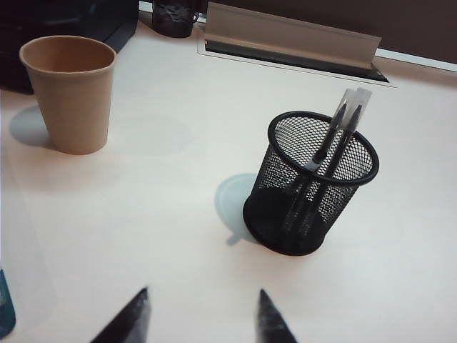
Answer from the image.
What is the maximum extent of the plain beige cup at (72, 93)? 10.9 centimeters
